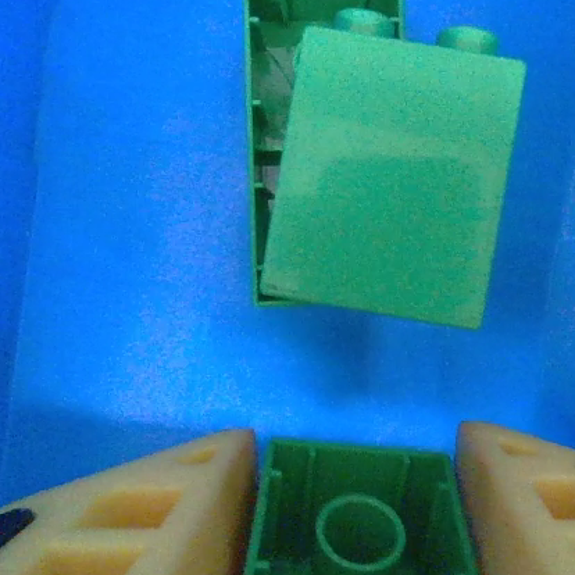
<question>Report the depth value at the small green plastic brick located at (357, 531).</question>
<answer>0.089 m</answer>
<question>Vertical misalignment, gripper frame, to the small green plastic brick located at (357, 531): how much and which way?</question>
<answer>Down by 0.009 m</answer>
